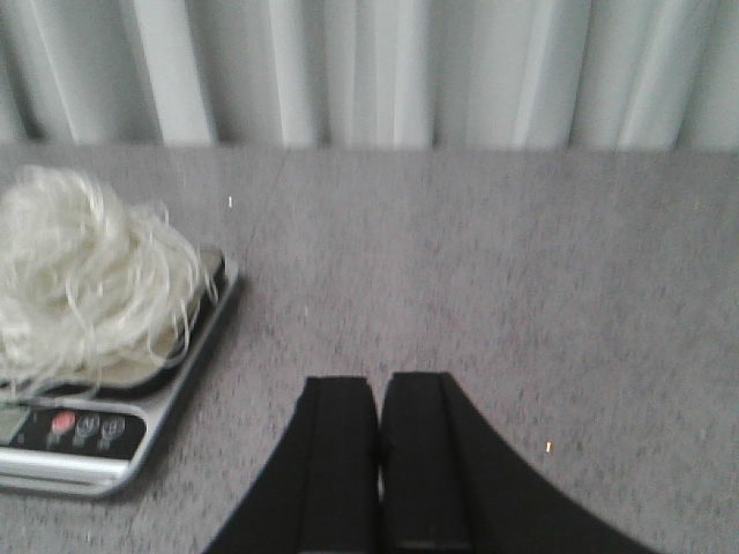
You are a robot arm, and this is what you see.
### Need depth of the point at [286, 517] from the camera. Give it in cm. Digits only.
7.0

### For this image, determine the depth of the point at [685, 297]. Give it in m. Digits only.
0.448

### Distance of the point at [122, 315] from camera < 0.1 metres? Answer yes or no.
No

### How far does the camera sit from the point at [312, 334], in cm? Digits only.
41.7

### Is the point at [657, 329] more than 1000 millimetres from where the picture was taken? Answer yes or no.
No

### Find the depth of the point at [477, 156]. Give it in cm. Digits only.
65.5

